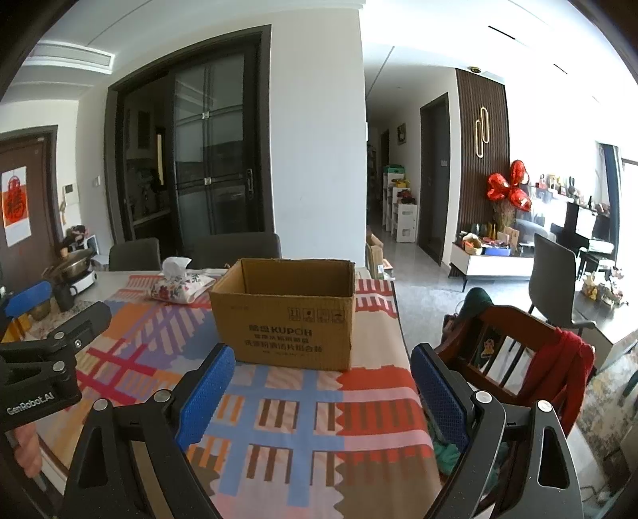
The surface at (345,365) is 1.8 cm above the table.
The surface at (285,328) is 9.4 cm above the table.
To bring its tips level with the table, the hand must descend 23.1 cm.
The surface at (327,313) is 12.6 cm above the table.
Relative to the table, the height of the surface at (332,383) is 0.0 cm.
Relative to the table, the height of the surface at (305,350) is 4.9 cm.
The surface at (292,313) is 12.3 cm above the table.
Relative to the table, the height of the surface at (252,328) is 8.8 cm.
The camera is 31.7 cm above the table.
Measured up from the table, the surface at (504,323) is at 3.4 cm.
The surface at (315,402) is 0.0 cm above the table.
